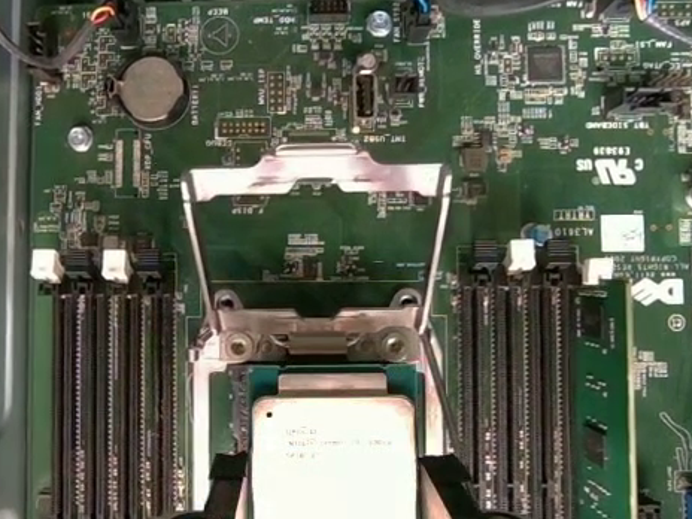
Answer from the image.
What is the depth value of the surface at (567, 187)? 18.7 cm.
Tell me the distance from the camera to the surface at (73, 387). 17.5 cm.
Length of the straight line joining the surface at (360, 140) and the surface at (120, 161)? 7.6 cm.
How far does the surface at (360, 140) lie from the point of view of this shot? 18.4 cm.
